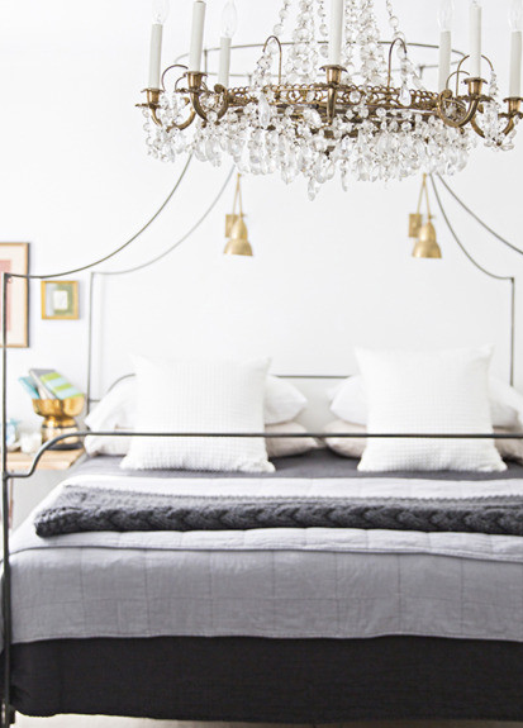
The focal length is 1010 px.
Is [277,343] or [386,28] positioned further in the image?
[277,343]

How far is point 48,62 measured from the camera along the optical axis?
4.88 m

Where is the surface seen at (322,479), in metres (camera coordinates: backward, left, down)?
(-3.95, -0.24, 0.44)

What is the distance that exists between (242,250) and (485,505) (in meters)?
1.83

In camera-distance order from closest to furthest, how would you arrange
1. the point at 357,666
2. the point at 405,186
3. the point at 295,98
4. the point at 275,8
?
1. the point at 295,98
2. the point at 357,666
3. the point at 275,8
4. the point at 405,186

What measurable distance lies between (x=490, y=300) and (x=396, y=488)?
1.57 meters

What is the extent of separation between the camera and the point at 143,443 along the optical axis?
4.26 m

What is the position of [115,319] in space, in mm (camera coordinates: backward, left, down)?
(-4993, 711, -221)

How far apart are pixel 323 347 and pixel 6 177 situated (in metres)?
1.76

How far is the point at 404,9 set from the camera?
3.77m

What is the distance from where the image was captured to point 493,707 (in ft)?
9.53

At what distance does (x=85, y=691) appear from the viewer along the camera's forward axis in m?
2.97

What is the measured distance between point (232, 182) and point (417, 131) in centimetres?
277

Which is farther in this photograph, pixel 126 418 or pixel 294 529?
pixel 126 418

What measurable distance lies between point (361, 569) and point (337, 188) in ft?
7.96

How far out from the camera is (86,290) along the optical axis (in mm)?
4971

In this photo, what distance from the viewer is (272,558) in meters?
2.96

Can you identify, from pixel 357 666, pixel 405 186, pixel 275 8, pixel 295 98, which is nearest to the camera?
pixel 295 98

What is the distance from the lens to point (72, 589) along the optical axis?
2.97 m

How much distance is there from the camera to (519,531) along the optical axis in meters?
3.04

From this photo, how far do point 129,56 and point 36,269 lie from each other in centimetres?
113

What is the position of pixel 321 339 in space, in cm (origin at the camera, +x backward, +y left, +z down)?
(-496, -29, -12)

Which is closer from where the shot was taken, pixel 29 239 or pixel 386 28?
pixel 386 28
